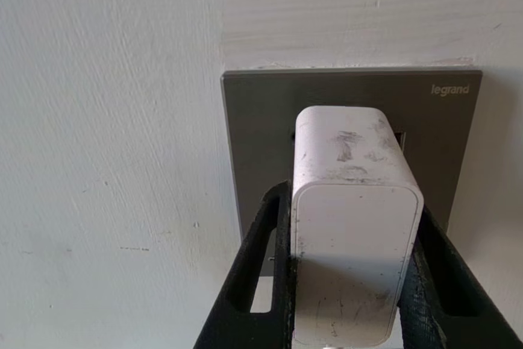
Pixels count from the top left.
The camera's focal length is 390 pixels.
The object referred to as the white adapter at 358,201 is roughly 7.3 centimetres long.
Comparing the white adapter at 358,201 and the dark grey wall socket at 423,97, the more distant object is the dark grey wall socket.
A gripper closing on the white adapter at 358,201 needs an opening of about 3.0 centimetres.
